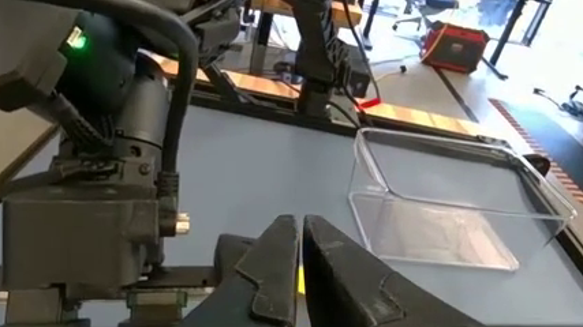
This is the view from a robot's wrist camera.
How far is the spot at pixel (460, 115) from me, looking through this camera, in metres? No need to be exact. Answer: 3.51 metres
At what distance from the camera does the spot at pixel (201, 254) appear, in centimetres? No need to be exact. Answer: 48 centimetres
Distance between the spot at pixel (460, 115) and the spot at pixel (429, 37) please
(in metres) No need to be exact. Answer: 1.18 metres
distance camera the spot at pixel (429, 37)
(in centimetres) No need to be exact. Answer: 434 centimetres
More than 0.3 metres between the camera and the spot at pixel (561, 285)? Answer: yes
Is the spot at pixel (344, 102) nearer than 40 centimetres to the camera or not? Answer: no
